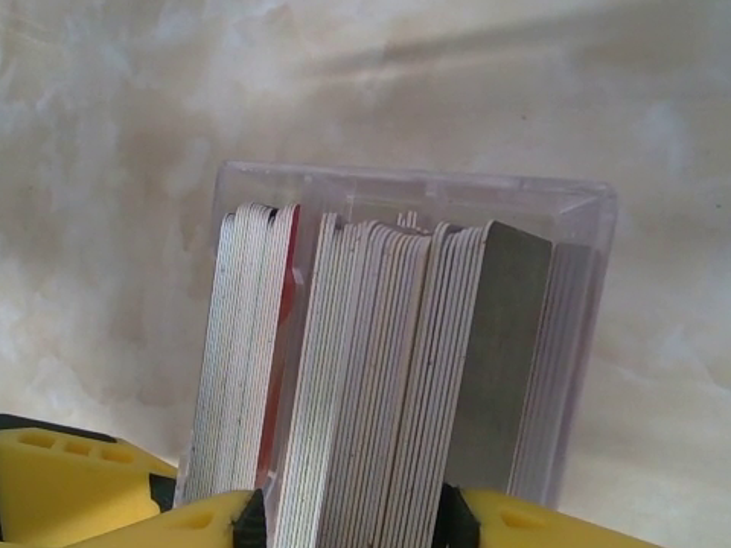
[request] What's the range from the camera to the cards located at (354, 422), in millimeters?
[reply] 109
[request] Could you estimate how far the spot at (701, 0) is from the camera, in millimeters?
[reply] 144
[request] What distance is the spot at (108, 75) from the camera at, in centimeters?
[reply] 24.7
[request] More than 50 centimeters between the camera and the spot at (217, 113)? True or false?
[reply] False
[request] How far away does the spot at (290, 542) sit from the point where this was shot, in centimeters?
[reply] 11.7
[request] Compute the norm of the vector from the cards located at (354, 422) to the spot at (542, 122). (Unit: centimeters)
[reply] 9.8
